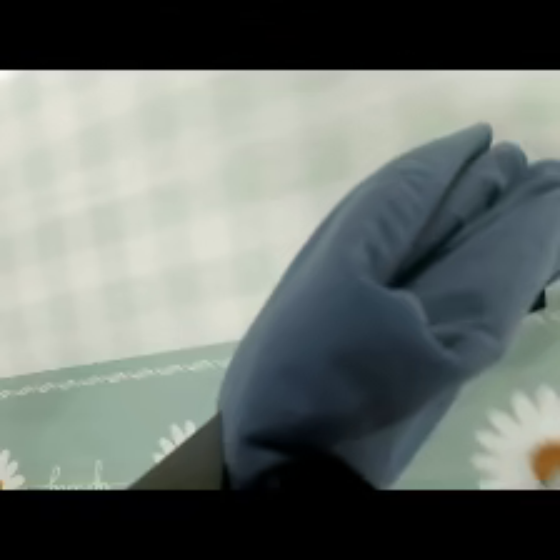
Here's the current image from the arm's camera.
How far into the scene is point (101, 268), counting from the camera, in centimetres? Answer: 59.9
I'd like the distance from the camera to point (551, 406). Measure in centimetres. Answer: 42.4
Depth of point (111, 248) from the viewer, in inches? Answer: 23.2
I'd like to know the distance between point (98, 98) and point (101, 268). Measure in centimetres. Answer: 17.0
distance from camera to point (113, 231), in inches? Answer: 23.1
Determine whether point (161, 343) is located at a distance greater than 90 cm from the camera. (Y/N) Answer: N
